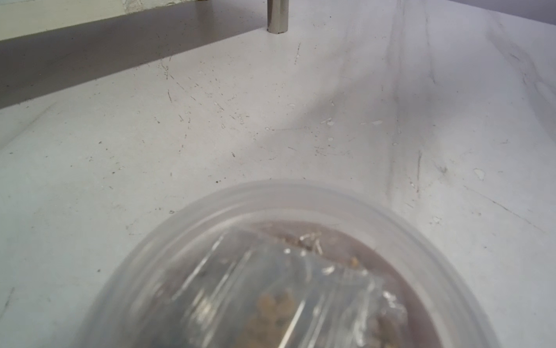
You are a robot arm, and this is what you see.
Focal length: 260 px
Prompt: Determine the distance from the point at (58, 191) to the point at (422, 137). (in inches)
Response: Roughly 9.1 inches.

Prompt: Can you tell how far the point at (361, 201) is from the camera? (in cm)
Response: That's 14.5 centimetres.

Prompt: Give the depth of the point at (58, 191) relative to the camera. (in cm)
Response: Depth: 14.9 centimetres.

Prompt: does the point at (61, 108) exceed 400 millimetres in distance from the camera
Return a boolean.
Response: false

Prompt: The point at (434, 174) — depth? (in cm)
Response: It's roughly 16.1 centimetres from the lens.

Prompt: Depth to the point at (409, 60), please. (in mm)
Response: Roughly 278 millimetres.

